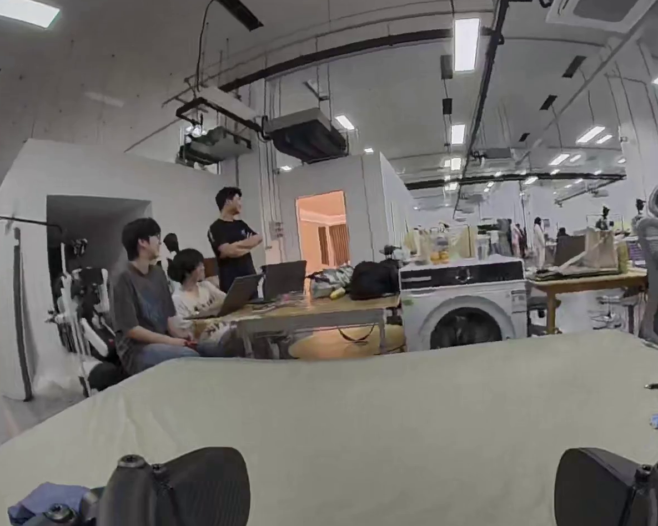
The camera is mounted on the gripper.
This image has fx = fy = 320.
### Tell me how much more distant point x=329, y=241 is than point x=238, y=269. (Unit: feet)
14.4ft

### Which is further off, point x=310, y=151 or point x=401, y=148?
point x=401, y=148

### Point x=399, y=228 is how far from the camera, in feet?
23.8ft

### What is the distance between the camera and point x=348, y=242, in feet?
21.4ft

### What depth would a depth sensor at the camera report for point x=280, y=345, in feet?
6.4ft

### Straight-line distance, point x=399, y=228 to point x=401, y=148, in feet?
7.6ft

